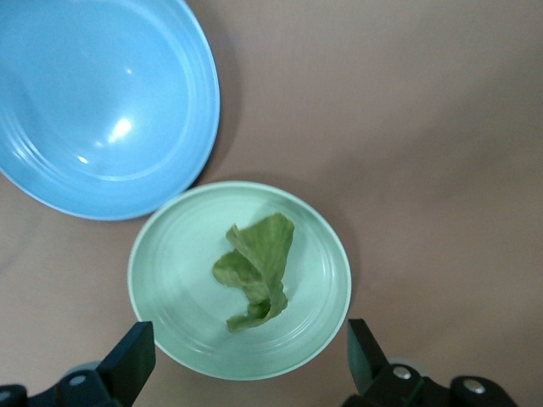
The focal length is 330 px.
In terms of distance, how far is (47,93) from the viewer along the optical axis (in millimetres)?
254

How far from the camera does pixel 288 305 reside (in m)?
0.30

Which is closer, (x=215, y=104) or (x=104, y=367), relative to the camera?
(x=104, y=367)

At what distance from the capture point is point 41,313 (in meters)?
0.32

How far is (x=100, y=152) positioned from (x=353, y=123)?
207mm

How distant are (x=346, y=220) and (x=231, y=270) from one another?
4.24 inches

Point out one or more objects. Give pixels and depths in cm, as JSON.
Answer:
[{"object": "blue plate", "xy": [102, 102], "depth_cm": 25.6}, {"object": "lettuce", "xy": [254, 272], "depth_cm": 26.4}]

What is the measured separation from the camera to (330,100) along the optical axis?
26.0cm

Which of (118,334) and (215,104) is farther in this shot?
(118,334)

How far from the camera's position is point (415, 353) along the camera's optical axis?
321mm

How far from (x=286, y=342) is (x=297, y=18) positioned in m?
0.27

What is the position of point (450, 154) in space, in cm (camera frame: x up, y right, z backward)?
(4.1, 14.5, -26.9)

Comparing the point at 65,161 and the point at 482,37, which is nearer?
the point at 482,37

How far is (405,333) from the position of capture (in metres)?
0.32

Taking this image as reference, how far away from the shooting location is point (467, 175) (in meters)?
0.27

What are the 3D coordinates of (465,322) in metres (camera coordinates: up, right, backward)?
(-0.113, 0.183, -0.311)

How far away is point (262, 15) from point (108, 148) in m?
0.16

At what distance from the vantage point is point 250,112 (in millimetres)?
263
